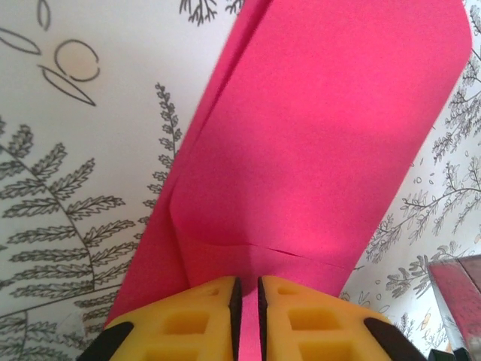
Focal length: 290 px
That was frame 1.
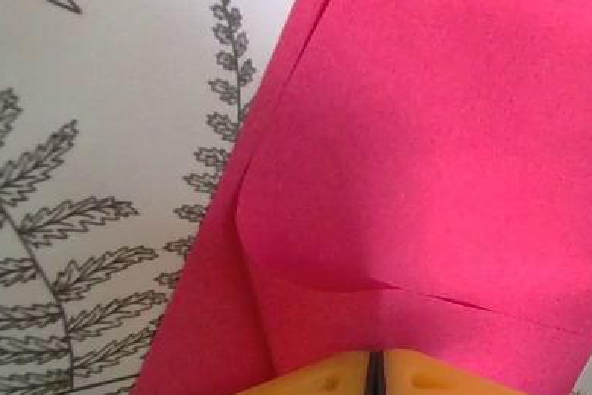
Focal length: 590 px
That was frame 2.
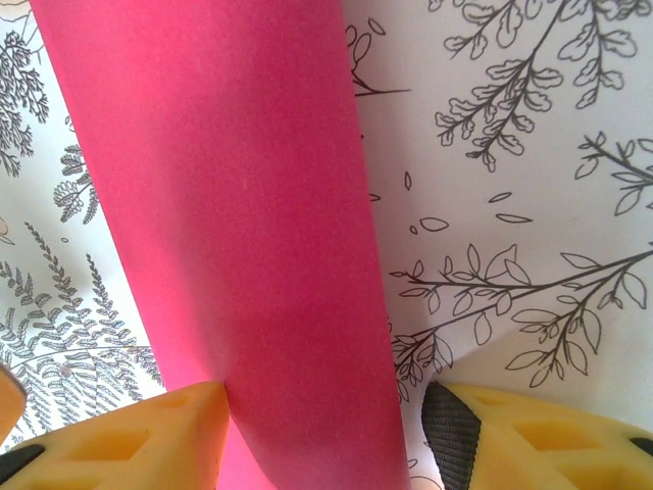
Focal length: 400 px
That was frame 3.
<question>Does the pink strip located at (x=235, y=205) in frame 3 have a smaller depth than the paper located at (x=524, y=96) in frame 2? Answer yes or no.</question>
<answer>yes</answer>
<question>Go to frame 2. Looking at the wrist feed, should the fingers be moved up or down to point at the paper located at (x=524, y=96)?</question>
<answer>up</answer>
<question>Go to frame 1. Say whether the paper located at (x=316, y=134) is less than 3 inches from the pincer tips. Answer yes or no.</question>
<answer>yes</answer>
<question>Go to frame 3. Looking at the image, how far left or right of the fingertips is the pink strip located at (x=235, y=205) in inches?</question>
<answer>left: 0.7</answer>
